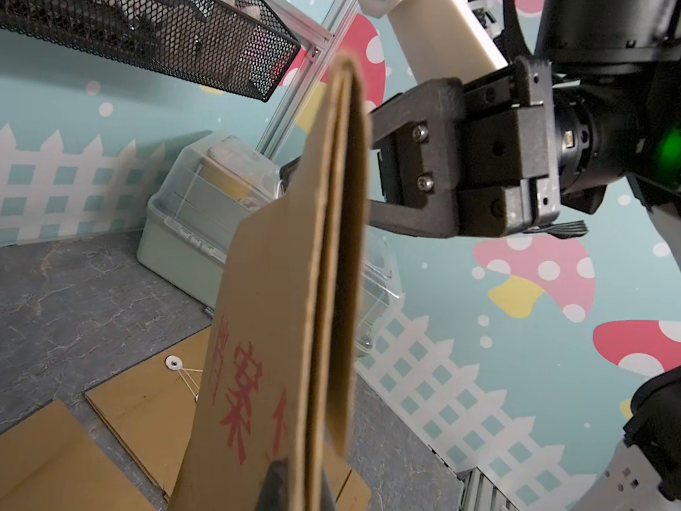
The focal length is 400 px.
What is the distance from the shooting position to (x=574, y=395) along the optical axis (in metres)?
0.729

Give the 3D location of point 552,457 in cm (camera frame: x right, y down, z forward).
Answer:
(36.7, 33.4, 75.7)

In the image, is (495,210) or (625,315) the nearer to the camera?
(495,210)

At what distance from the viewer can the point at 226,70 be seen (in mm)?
442

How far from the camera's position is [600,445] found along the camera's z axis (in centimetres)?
72.5

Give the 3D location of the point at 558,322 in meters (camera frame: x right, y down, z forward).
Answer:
(0.360, 0.106, 0.724)

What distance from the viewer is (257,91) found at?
1.678ft

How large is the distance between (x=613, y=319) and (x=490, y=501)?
362mm

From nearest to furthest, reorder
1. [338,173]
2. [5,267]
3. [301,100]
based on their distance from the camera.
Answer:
[338,173] < [5,267] < [301,100]

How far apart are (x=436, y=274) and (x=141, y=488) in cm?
58.7

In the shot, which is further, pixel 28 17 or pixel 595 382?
pixel 595 382

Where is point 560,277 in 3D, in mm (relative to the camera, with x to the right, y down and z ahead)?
(359, 35, 715)

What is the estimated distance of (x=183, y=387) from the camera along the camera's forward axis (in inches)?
20.44

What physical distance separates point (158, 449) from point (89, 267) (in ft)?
0.945

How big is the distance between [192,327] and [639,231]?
0.699 m

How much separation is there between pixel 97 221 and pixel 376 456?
1.955ft

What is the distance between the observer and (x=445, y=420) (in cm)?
82.5

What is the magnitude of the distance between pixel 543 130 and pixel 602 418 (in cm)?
71.2

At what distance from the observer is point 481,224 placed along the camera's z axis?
0.604 feet

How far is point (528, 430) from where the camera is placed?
765 mm

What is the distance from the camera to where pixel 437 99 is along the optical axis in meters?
0.182

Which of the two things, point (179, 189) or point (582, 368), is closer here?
point (179, 189)

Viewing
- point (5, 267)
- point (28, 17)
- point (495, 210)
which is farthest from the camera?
point (5, 267)
